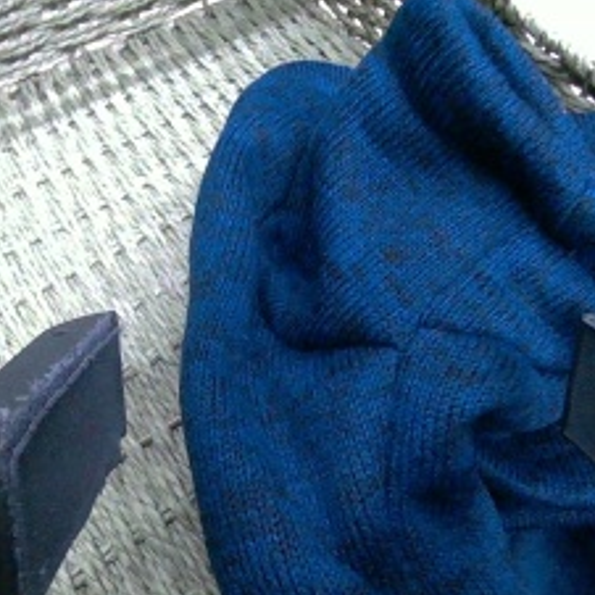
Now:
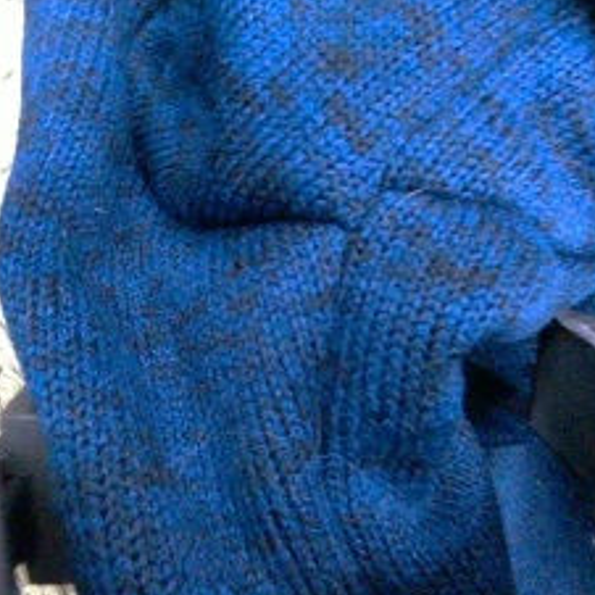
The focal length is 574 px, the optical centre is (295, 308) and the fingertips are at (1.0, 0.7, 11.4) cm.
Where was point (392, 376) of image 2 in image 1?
[427, 436]
